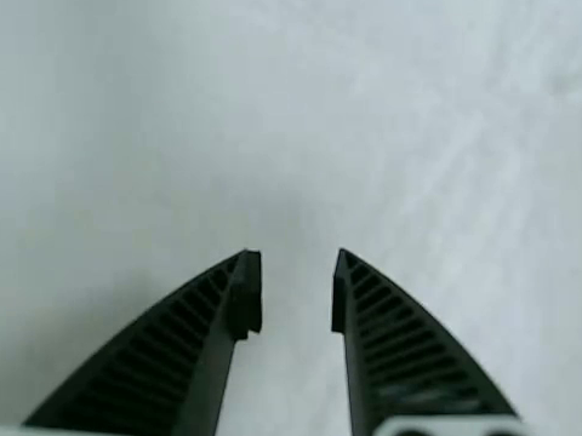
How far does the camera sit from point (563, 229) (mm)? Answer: Roughly 157 millimeters.
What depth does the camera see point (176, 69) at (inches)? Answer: That's 7.1 inches.
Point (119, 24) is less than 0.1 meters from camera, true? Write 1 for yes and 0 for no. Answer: 0
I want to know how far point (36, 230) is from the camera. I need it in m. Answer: Its depth is about 0.171 meters.
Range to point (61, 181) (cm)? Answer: About 17.4 centimeters from the camera.
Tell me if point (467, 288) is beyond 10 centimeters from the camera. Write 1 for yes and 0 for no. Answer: 1
